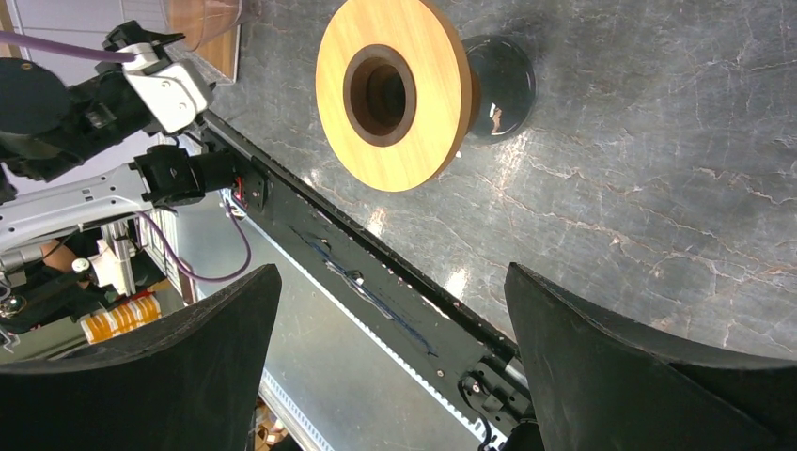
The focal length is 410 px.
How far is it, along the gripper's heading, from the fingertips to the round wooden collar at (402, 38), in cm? Close to 14.4cm.
